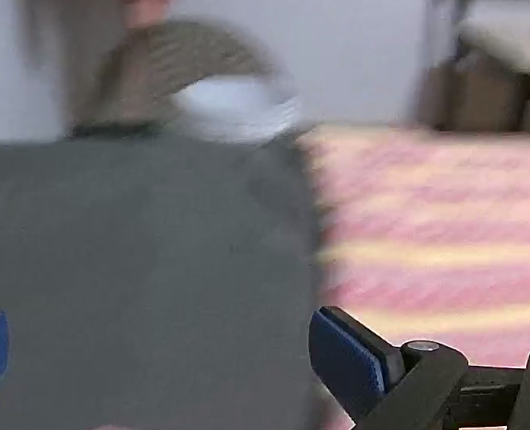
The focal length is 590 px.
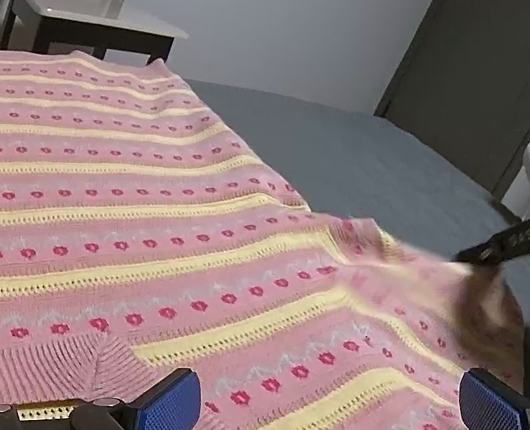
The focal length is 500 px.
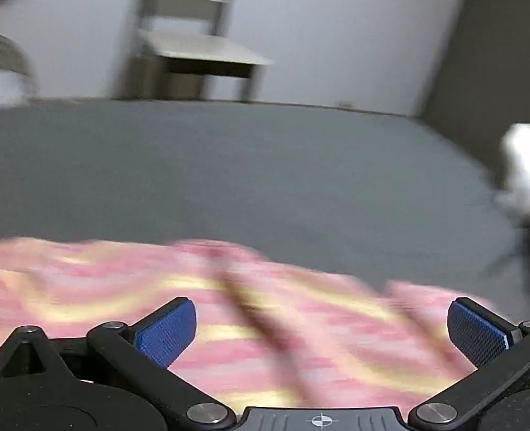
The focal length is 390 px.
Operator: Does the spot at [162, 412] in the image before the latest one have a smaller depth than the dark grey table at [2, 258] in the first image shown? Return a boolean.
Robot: True
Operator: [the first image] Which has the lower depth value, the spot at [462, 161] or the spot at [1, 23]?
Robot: spot at [462, 161]
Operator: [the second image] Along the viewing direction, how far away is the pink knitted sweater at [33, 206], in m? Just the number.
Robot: 0.238
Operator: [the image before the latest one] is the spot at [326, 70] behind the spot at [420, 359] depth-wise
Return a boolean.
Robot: True
